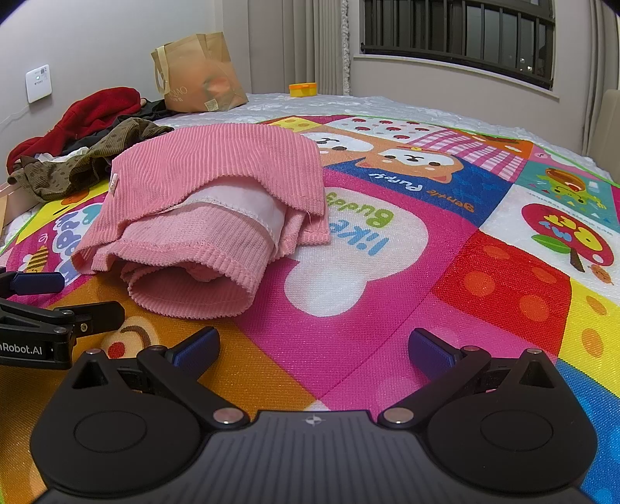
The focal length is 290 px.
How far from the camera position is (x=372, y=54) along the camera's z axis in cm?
167.2

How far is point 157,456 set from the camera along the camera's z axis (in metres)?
0.04

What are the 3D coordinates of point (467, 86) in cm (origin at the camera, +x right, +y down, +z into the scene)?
(101.9, -115.4, 144.6)

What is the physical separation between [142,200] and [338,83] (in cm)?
213.5

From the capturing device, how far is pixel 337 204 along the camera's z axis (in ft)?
0.78

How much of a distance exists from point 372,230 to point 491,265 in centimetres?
9.3

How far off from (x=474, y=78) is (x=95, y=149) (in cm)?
202.8

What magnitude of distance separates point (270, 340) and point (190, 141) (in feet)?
0.63

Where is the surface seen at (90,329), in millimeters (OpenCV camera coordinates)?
(-120, 37, 118)

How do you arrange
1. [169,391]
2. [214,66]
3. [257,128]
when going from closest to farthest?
[169,391] → [257,128] → [214,66]

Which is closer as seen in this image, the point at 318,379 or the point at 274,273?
the point at 318,379

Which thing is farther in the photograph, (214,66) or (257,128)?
(214,66)

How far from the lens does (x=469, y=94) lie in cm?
146.9

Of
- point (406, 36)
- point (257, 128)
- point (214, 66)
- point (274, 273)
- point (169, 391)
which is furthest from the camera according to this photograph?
point (406, 36)

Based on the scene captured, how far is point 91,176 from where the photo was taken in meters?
0.37

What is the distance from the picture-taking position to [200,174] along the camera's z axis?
17.9 centimetres

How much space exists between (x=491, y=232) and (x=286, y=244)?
177 millimetres

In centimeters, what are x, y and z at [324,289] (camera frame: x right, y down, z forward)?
(0.7, 1.6, 16.7)

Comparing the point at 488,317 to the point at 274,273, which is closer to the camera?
the point at 488,317

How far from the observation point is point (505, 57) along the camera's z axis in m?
1.24

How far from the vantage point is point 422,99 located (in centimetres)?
166.1

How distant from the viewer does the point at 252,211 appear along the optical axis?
16.5 cm

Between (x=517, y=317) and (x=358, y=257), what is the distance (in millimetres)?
111
